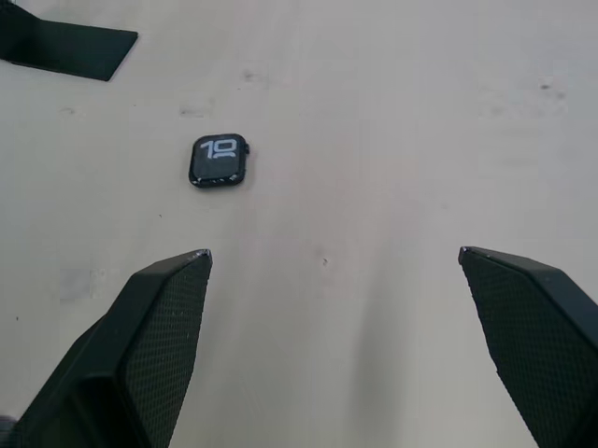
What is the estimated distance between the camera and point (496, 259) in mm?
85

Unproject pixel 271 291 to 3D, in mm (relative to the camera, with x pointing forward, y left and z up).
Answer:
(195, 13, -36)

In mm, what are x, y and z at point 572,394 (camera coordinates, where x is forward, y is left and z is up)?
(62, -46, -29)

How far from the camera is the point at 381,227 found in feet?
0.688

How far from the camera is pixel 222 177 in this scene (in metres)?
0.219

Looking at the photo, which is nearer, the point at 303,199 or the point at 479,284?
the point at 479,284

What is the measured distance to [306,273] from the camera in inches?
7.85

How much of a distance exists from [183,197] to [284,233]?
0.068 meters

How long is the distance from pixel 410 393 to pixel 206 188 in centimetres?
15.8

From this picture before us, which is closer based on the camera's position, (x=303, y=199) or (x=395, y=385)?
(x=395, y=385)

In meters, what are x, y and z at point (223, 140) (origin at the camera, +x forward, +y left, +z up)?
(0.234, 0.046, 0.053)

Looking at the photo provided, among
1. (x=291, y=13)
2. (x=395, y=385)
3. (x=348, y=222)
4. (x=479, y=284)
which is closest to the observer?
(x=479, y=284)

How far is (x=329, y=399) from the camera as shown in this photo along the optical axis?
0.551ft

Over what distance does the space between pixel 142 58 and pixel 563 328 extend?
31.8 cm

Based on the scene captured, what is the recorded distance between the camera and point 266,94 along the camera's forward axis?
0.862 ft

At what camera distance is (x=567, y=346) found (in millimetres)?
62

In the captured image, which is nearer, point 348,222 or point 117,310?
point 117,310

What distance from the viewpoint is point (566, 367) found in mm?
62

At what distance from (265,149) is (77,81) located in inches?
6.51

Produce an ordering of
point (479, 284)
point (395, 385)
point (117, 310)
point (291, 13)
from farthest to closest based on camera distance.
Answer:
1. point (291, 13)
2. point (395, 385)
3. point (479, 284)
4. point (117, 310)

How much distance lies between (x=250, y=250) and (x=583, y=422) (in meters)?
0.165

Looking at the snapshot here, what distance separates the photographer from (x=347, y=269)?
7.85 inches
